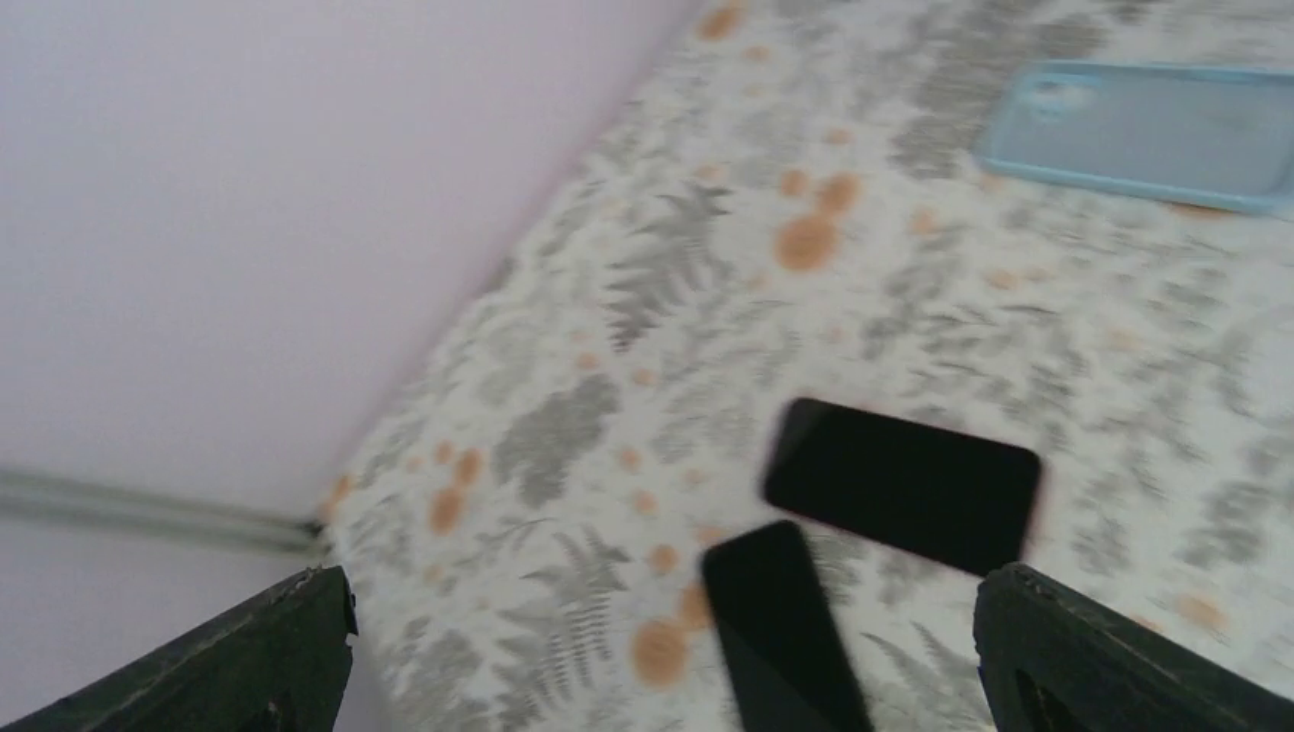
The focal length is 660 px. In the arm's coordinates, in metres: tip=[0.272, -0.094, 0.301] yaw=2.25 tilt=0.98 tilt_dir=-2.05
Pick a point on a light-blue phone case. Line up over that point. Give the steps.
Light-blue phone case: at (1171, 133)
Where the gripper would land: (972, 646)
Gap right in the picture ≈ 0.150 m
Gap up in the picture ≈ 0.257 m
Picture right, in the arm's axes = (cos(yaw), sin(yaw)) = (cos(2.25), sin(2.25)) = (-0.628, 0.778)
Picture up, in the arm's axes = (-sin(yaw), cos(yaw)) = (-0.778, -0.628)
Move = gap right · picture right + gap up · picture up = 0.150 · (-0.628, 0.778) + 0.257 · (-0.778, -0.628) = (-0.294, -0.045) m
New position = tip + move = (0.272, -0.094) + (-0.294, -0.045) = (-0.022, -0.139) m
Distance to move = √((-0.294)² + (-0.045)²) = 0.297 m
Lined up already (within 0.02 m)? 0.297 ≥ 0.02, so no
